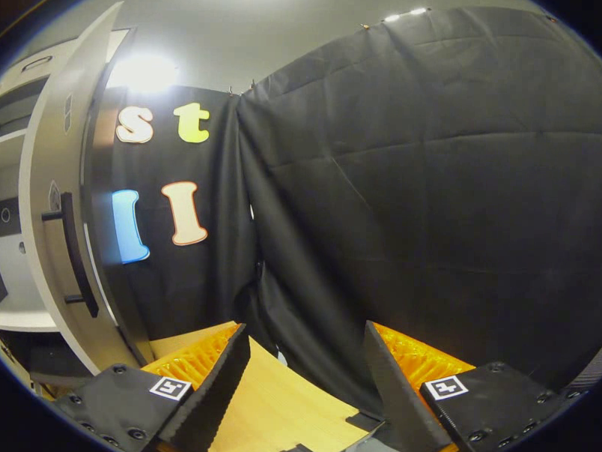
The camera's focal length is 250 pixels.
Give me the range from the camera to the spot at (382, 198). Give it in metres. About 0.643 metres from the camera.
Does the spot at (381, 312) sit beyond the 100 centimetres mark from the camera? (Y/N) N.
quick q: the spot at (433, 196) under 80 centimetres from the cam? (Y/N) Y.
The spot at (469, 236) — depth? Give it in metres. Depth: 0.469 metres.
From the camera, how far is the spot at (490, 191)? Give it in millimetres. That's 413 millimetres.
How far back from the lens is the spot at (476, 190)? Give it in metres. Roughly 0.438 metres.
